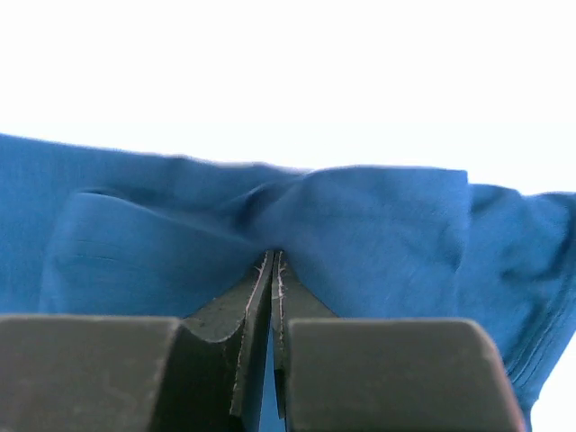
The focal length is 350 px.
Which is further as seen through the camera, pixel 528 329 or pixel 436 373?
pixel 528 329

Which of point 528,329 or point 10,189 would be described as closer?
point 10,189

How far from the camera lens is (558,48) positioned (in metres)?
0.15

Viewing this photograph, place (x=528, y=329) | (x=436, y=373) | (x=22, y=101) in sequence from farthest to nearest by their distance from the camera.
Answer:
1. (x=528, y=329)
2. (x=22, y=101)
3. (x=436, y=373)

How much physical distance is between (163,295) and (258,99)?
0.09m

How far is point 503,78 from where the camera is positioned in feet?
0.49

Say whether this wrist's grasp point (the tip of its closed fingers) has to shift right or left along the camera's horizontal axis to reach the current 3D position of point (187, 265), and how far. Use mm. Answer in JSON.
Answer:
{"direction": "left", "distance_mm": 37}

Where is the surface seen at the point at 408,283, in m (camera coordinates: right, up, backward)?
(0.054, -0.028, -0.160)

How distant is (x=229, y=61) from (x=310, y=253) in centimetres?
8.5

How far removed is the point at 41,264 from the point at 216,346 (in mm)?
144

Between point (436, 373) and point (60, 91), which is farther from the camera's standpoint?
point (60, 91)

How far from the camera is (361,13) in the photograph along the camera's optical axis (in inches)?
5.51

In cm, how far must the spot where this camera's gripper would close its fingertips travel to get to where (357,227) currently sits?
3.9

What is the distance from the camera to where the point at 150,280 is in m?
0.15

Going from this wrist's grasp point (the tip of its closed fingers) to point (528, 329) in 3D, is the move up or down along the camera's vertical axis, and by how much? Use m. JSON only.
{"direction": "down", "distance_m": 0.038}

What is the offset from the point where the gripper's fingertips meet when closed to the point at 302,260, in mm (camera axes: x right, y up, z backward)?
(13, 0, -3)

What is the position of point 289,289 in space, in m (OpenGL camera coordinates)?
(0.000, -0.020, -0.102)

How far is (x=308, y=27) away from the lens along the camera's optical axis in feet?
0.46

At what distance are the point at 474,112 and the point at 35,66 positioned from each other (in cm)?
17.8

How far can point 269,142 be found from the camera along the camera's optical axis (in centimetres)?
14.6

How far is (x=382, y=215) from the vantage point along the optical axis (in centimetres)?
15.2

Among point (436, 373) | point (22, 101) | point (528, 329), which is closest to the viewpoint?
point (436, 373)

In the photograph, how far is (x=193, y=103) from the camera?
5.52 inches

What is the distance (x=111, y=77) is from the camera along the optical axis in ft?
0.45

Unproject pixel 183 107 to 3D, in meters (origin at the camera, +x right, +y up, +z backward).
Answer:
(-0.042, 0.045, -0.140)

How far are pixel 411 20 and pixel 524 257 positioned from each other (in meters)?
0.12

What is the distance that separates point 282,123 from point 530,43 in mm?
112
